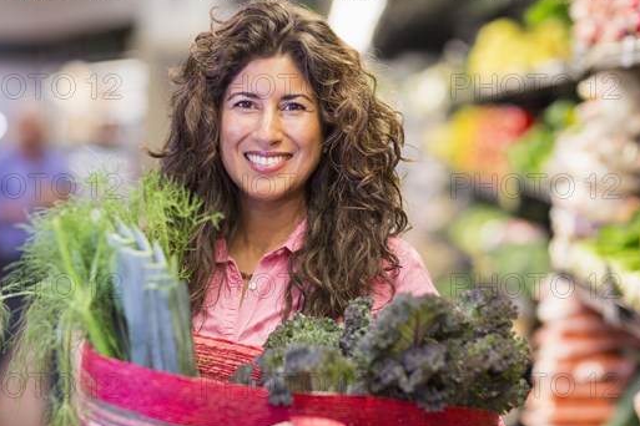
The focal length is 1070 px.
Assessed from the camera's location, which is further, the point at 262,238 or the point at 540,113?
the point at 540,113

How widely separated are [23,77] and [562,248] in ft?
45.4

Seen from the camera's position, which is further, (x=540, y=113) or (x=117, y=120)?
(x=117, y=120)

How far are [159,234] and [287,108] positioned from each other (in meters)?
0.48

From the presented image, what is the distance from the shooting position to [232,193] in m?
2.43

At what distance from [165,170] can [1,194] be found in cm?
447

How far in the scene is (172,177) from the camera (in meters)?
2.20

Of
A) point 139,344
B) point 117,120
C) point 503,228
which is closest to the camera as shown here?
point 139,344

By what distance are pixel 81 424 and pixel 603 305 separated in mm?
2133

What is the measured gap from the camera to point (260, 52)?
2263 mm

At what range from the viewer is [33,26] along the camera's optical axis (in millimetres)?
17583

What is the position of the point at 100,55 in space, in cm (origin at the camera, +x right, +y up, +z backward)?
(-376, 270, -1830)

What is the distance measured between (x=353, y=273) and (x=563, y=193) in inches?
89.6

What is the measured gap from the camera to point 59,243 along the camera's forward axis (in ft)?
5.61

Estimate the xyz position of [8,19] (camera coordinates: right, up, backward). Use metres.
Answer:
(-4.87, 3.03, -16.68)

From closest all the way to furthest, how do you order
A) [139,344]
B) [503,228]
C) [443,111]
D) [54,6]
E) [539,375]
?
[139,344] → [539,375] → [503,228] → [443,111] → [54,6]

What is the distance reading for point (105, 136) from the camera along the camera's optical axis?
1735 centimetres

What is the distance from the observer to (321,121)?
2.31 metres

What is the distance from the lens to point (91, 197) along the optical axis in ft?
6.10

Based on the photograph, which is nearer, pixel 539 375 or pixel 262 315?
pixel 262 315

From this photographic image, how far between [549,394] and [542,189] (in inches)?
39.8

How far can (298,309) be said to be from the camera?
2235 mm

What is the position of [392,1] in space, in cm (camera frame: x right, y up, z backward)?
(44, 130, -654)
